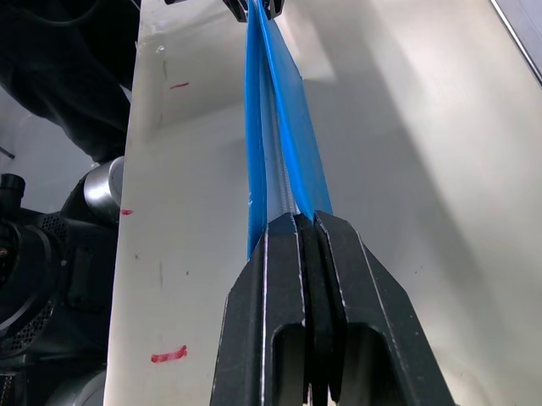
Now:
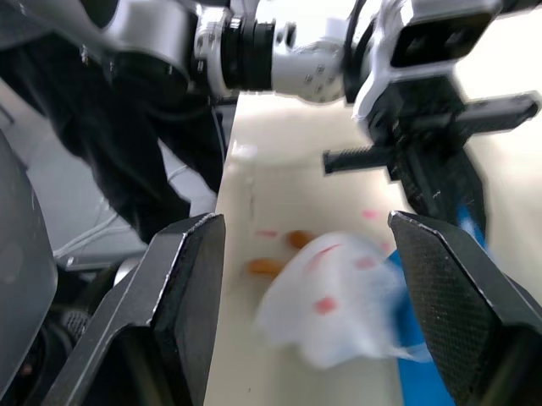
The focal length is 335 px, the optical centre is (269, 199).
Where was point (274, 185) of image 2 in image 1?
[182, 46]
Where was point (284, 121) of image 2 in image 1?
out of view
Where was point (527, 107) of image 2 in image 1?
out of view
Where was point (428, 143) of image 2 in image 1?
out of view
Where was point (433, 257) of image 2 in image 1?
on the gripper
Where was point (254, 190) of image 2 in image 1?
[165, 56]
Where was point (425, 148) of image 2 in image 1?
out of view
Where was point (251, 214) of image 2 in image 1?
[164, 76]
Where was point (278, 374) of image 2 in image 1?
[196, 184]
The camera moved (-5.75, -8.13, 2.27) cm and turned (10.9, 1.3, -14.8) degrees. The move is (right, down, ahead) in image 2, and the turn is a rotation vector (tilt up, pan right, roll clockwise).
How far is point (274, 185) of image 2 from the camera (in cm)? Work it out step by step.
Same point in image 1: (182, 46)
Lens distortion: small
Without the rotation = (182, 46) rotated by (-10.9, -1.3, 14.8) degrees = (212, 100)
Parallax in y = 100 − 185 = -85 px
Pixels from centre = 100 − 199 = -99 px
Depth = (focal length × move down − pixels from centre × move ahead) / parallax = (335 × (-8.13) − (-99) × 2.27) / (-85) = (-2723.55 − (-224.73)) / (-85) = -2498.82 / (-85) = 29.4 cm
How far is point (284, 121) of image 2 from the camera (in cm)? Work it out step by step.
Same point in image 1: out of view, so can't triangulate
Estimated depth ≈ 34.8 cm
